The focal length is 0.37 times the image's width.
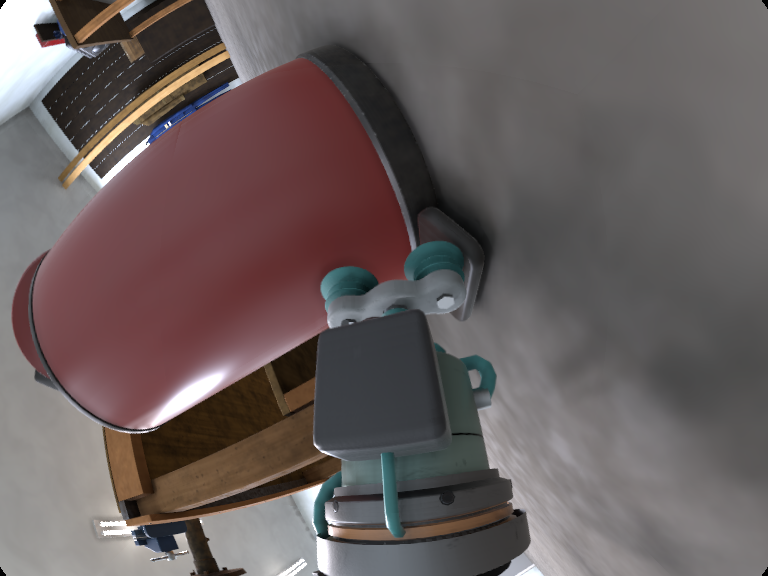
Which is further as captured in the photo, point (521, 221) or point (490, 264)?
point (490, 264)

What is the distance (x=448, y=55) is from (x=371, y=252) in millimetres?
124

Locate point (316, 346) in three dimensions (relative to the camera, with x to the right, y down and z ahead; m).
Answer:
(-0.259, 0.225, 1.064)

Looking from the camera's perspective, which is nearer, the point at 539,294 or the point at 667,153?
the point at 667,153

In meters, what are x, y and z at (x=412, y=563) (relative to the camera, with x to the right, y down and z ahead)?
(0.006, 0.062, 0.043)

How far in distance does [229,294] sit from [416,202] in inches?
4.99

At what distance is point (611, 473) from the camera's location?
0.118 metres

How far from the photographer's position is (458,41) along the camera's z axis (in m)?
0.078

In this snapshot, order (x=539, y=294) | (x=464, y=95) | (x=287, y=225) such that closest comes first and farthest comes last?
(x=464, y=95), (x=539, y=294), (x=287, y=225)

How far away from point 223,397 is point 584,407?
150.7 centimetres

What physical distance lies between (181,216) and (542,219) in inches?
7.18

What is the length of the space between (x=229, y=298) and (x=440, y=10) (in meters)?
0.181

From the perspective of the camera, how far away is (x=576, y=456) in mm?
159

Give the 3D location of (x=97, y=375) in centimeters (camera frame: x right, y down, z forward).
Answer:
(-21.6, 6.6, 13.1)

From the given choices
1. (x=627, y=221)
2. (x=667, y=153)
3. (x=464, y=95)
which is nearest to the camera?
(x=667, y=153)

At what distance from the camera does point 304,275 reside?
0.555 ft

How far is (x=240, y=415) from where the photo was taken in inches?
49.77

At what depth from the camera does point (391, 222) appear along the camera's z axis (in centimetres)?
17.5

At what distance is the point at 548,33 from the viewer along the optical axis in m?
0.048

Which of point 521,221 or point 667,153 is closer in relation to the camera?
point 667,153

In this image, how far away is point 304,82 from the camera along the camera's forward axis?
0.469 feet

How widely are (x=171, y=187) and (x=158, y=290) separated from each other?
0.062 m

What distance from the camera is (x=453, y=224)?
5.92 inches
